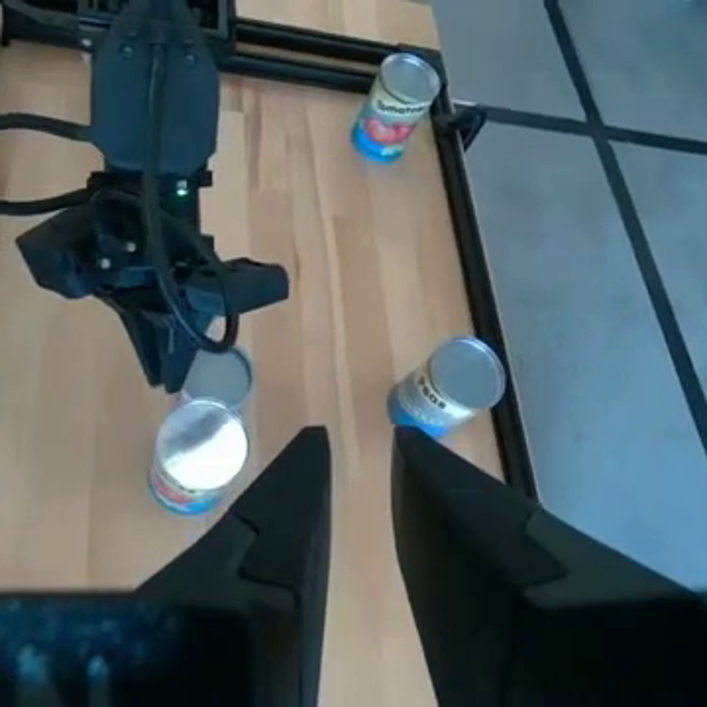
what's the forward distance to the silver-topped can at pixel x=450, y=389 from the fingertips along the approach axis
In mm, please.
392 mm
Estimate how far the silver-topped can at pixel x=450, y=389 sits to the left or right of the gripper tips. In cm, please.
right: 12.3 cm
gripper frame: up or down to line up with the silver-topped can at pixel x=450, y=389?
down
